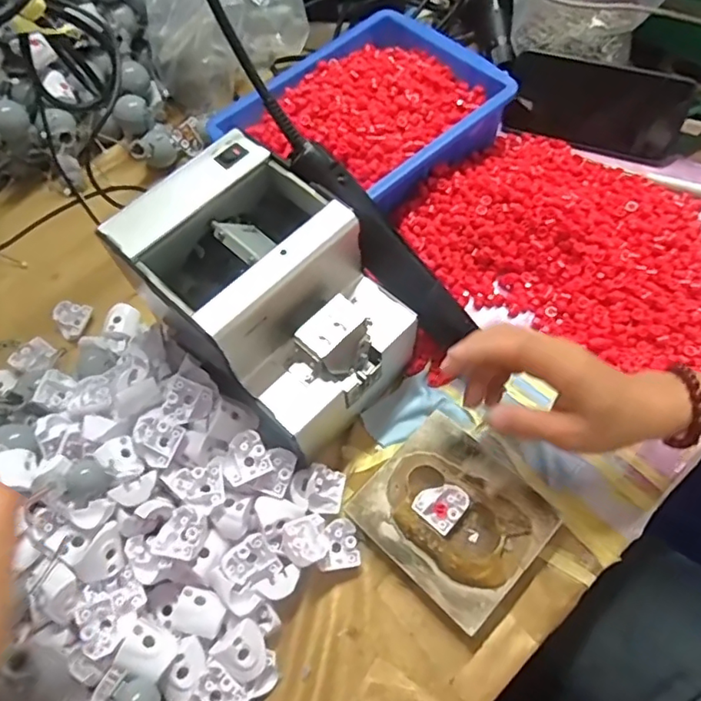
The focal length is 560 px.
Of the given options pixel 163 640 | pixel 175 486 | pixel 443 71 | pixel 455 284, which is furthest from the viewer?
pixel 443 71

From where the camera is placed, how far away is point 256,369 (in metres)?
0.382

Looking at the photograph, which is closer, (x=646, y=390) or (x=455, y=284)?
(x=646, y=390)

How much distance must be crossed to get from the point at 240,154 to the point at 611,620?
1.481 ft

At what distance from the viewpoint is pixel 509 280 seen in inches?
19.49

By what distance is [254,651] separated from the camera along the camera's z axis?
13.81 inches

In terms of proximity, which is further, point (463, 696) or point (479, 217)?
point (479, 217)

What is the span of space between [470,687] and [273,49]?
62.3 cm

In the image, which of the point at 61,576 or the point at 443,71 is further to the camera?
the point at 443,71

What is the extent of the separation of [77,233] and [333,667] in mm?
454

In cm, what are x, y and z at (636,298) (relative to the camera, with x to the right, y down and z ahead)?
(23.8, -4.3, 46.4)

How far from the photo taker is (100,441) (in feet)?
1.265

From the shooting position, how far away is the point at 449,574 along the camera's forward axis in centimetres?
36.6

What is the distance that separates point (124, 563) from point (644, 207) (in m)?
0.516

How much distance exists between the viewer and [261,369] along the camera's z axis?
1.251ft

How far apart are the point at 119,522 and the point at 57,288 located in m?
0.267

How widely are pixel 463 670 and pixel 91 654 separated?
0.759 feet

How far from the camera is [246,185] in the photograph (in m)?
0.387

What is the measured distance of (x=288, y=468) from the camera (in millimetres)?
390

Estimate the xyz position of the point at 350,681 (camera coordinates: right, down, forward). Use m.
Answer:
(0.000, 0.217, 0.365)

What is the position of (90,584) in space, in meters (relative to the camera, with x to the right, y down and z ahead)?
(-0.166, 0.150, 0.356)

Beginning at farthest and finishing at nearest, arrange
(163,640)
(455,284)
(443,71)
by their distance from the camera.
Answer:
(443,71) > (455,284) > (163,640)

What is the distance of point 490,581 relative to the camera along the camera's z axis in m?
0.363
